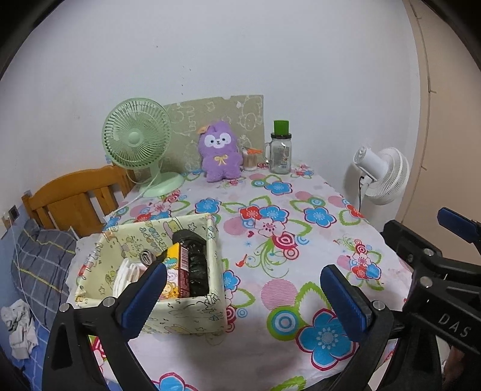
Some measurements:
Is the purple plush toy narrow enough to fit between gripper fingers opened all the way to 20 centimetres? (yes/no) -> yes
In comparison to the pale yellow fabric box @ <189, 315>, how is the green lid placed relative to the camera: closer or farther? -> farther
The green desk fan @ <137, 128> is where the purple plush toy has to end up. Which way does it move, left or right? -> left
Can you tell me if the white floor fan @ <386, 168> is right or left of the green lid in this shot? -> right
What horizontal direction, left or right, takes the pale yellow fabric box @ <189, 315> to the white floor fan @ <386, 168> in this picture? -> right
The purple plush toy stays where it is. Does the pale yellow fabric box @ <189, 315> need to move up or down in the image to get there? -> up
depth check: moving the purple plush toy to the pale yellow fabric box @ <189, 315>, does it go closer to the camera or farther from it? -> closer
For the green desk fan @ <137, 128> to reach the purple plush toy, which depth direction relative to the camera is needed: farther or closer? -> farther
